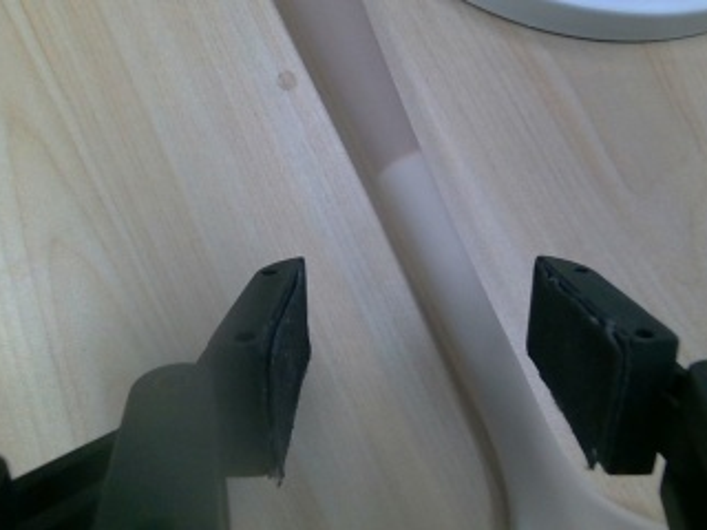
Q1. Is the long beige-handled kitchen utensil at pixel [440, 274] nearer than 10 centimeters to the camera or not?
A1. no

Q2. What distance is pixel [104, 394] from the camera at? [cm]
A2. 13.5 centimeters

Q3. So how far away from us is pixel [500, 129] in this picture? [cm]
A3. 14.5 centimeters

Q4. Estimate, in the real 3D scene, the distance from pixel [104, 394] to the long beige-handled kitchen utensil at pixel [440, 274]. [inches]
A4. 3.9 inches

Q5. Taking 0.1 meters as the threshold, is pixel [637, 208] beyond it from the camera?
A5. yes

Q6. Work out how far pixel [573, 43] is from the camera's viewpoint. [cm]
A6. 14.9 centimeters

